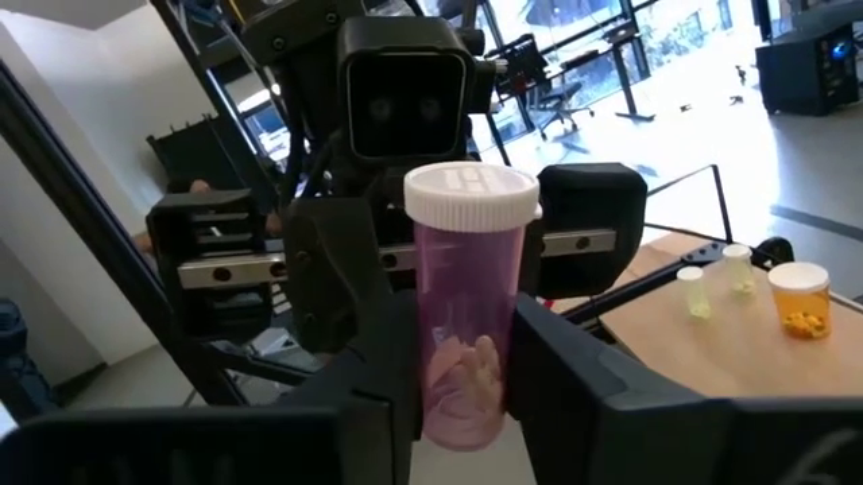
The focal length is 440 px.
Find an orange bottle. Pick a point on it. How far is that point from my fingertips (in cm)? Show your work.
Where the fingertips would meet: at (472, 316), depth ≈ 10.9 cm
Orange bottle: at (802, 299), depth ≈ 41.5 cm
Forward = object depth - fingertip depth = 41.5 - 10.9 = 30.6 cm
Right of the fingertips ≈ 34.5 cm
Down from the fingertips ≈ 3.7 cm
Straight-line distance = √(forward² + right² + down²) = √(30.6² + 34.5² + 3.7²) = 46.3 cm
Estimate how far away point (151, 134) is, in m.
4.33
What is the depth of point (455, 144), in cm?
18.1
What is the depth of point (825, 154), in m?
2.34
